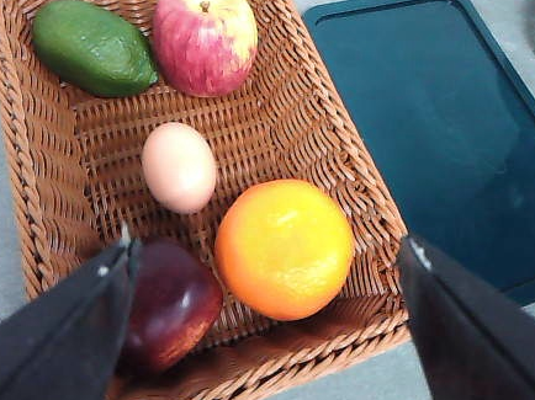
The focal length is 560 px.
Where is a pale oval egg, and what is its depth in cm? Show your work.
Pixel: (179, 165)
Edges: (164, 123), (194, 212)
Apparent size = √((194 − 164)² + (212 − 123)²) = 94 px
Real size ≈ 5.9 cm
Depth = focal length × real size / apparent size = 560 × 5.9 / 94 = 35.1 cm
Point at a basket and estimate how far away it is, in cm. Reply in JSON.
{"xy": [284, 126], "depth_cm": 38.8}
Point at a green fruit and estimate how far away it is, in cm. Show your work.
Pixel: (83, 42)
Edges: (35, 19), (156, 80)
Apparent size = √((156 − 35)² + (80 − 19)²) = 136 px
Real size ≈ 8.4 cm
Depth = focal length × real size / apparent size = 560 × 8.4 / 136 = 34.6 cm
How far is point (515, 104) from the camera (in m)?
0.457
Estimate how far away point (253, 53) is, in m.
0.380
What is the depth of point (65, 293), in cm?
9.8
